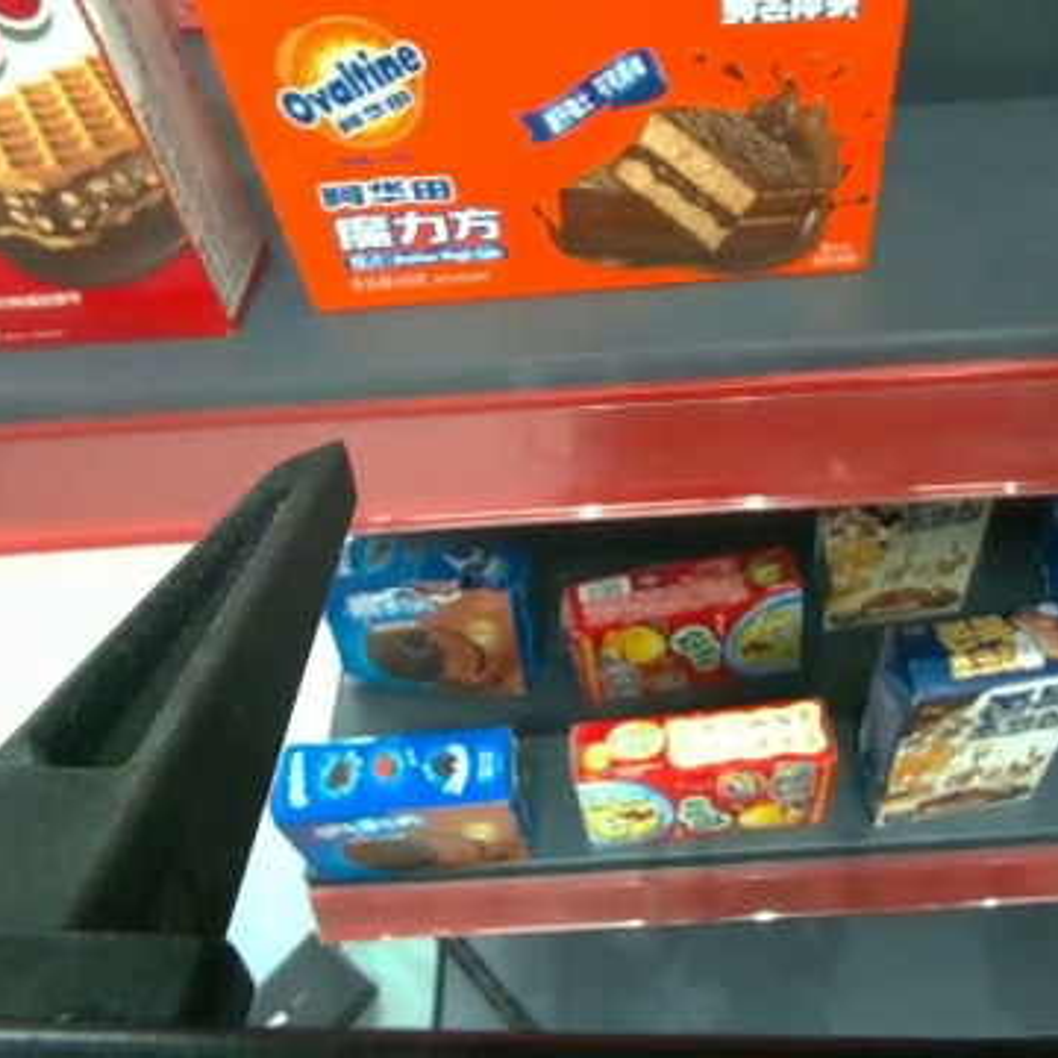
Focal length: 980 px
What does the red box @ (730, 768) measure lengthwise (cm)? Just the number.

15.0

